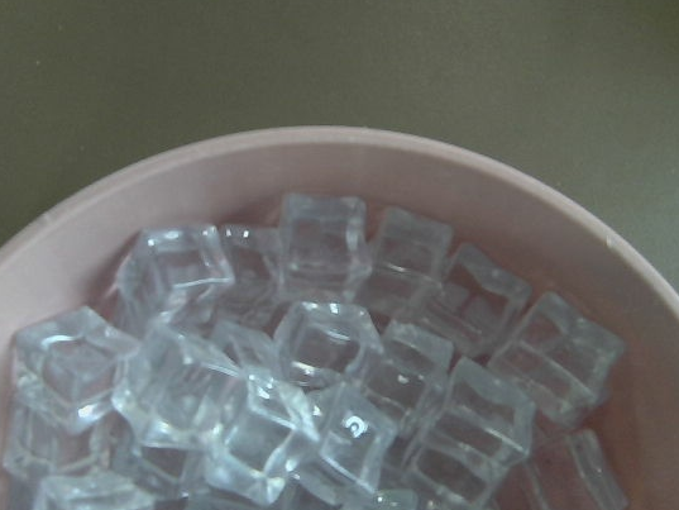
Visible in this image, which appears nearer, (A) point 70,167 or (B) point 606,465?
(B) point 606,465

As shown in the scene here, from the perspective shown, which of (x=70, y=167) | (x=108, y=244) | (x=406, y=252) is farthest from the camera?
(x=70, y=167)

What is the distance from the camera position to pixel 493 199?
0.451 ft

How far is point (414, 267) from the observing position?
0.540ft

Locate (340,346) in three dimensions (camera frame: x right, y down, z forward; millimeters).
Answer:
(0, 26, 164)

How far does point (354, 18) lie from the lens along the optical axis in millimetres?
232

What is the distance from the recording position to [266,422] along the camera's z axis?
15.5 cm

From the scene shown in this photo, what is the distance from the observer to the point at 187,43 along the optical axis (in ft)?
0.739

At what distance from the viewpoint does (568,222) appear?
0.131m

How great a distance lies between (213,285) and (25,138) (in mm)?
118

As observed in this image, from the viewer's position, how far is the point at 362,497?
0.517ft

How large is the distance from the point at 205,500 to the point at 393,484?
0.174 feet

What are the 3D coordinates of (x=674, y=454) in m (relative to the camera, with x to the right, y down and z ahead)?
(0.085, 0.051, 0.150)

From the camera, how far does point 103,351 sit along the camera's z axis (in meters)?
0.147

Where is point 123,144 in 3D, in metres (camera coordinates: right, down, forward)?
(-0.082, -0.042, 0.220)

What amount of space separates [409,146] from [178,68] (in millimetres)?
134

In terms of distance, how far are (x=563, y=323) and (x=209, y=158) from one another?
99 millimetres

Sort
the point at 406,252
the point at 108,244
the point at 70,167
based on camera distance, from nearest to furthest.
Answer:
1. the point at 108,244
2. the point at 406,252
3. the point at 70,167

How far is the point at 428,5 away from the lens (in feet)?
0.770

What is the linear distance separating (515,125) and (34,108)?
185mm

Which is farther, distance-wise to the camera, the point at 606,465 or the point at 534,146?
the point at 534,146

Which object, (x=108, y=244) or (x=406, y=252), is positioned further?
(x=406, y=252)

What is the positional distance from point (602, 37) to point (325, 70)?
0.113 m
